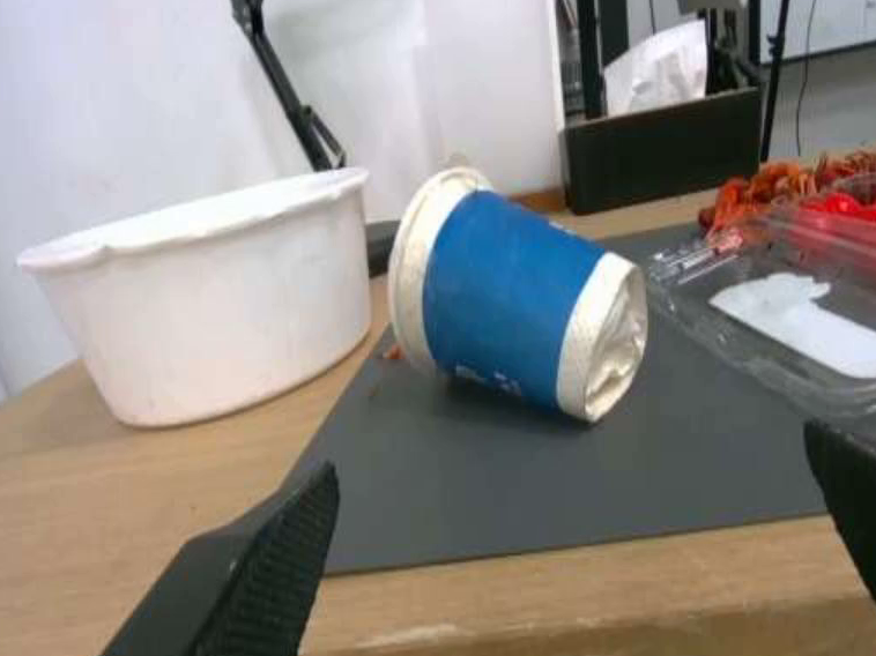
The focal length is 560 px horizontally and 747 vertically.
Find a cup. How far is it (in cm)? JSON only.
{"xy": [520, 307], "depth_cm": 25.7}
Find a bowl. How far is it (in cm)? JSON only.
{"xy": [205, 292], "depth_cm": 32.3}
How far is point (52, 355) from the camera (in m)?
0.848
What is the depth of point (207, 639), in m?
0.074
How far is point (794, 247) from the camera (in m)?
0.373
